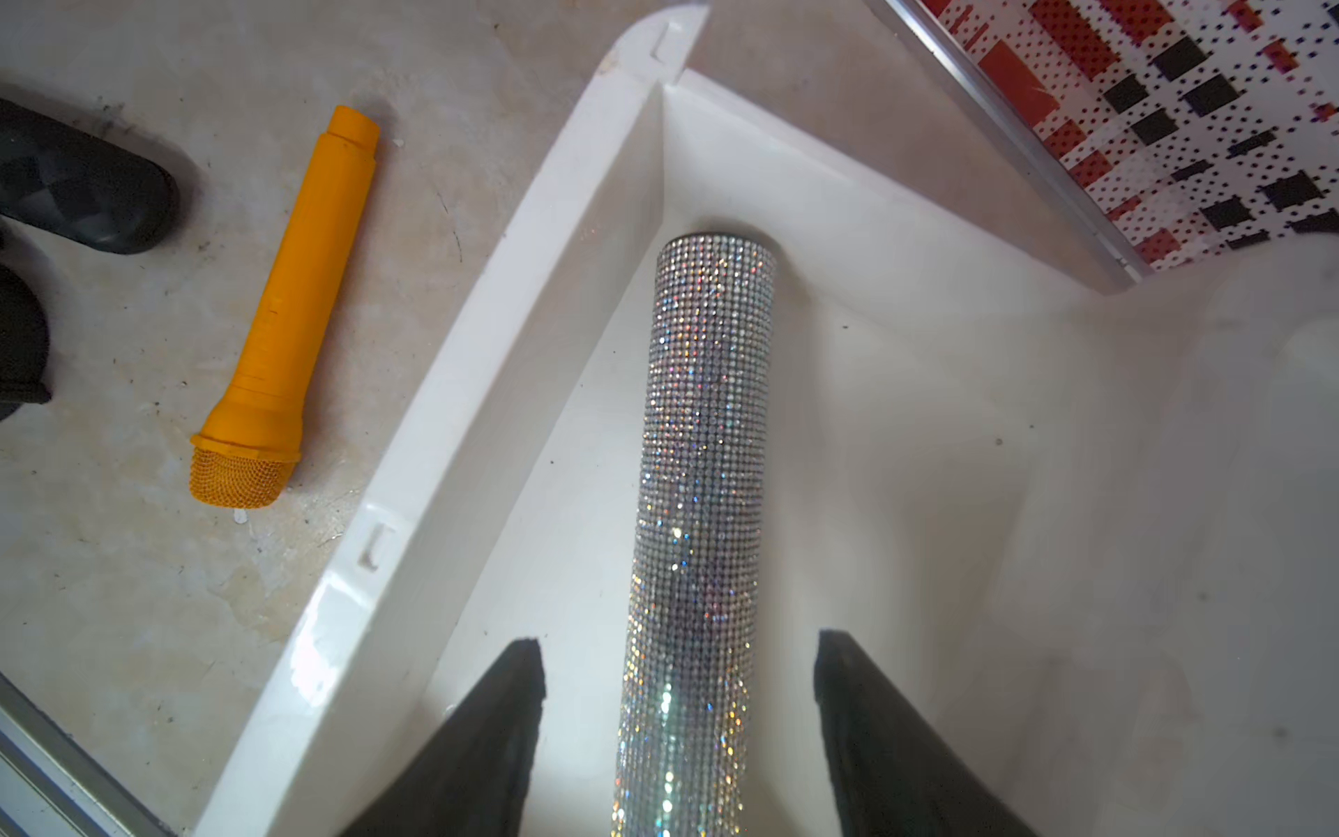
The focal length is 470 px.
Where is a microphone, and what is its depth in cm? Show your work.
Pixel: (699, 471)
Edges: (635, 532), (760, 541)
Apparent size = √((760 − 635)² + (541 − 532)²) = 125 px
Real size ≈ 3.9 cm
Depth = focal length × real size / apparent size = 470 × 3.9 / 125 = 14.7 cm
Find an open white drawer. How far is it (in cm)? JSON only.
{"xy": [508, 325], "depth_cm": 11.1}
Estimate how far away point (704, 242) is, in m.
0.147
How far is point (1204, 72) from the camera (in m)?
0.290
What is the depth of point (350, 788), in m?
0.133
